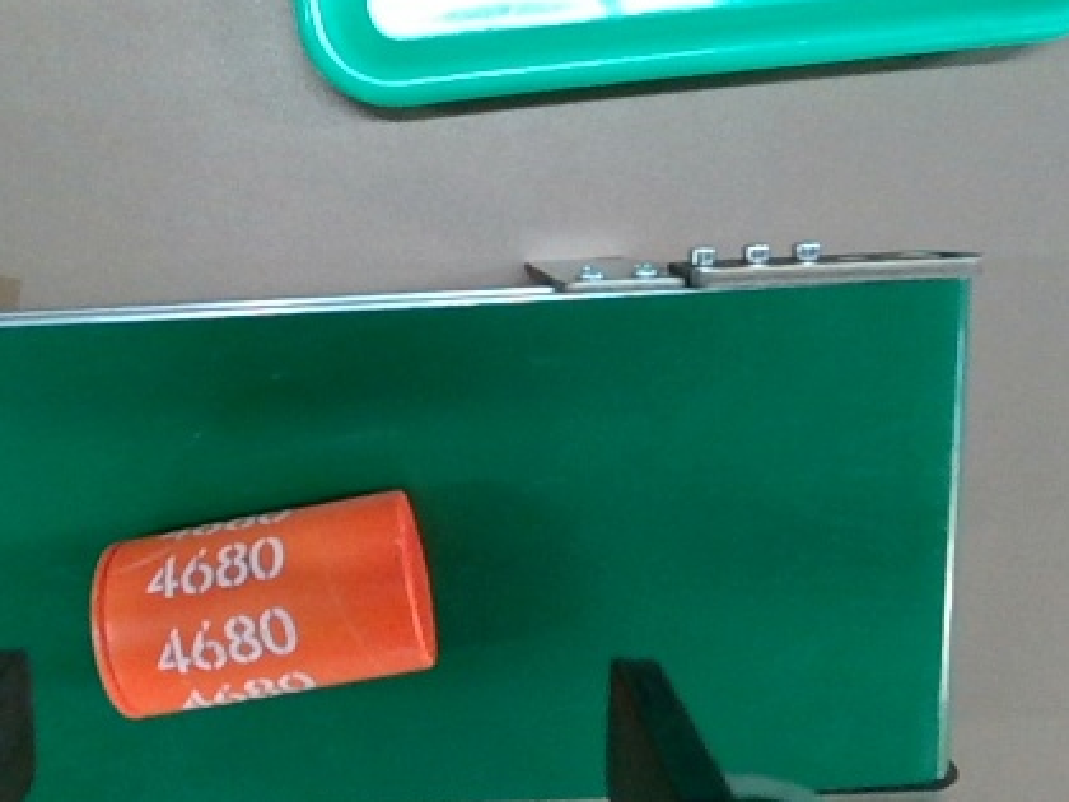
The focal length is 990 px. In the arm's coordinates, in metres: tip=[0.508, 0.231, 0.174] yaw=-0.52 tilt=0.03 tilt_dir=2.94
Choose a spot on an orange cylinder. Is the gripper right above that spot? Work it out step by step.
Orange cylinder: at (276, 602)
Where the gripper would land: (356, 530)
Offset right in the picture ≈ -0.019 m
Offset up in the picture ≈ -0.015 m
Picture right, in the arm's axes = (cos(yaw), sin(yaw)) = (cos(-0.52), sin(-0.52)) = (0.868, -0.497)
Picture up, in the arm's axes = (-sin(yaw), cos(yaw)) = (0.497, 0.868)
Move = offset right × picture right + offset up × picture up = -0.019 × (0.868, -0.497) + (-0.015) × (0.497, 0.868) = (-0.024, -0.004) m
Goal = tip + move = (0.508, 0.231) + (-0.024, -0.004) = (0.484, 0.227) m
Length of the move = √((-0.024)² + (-0.004)²) = 0.024 m
Lined up (within 0.02 m)? 0.024 ≥ 0.02, so no
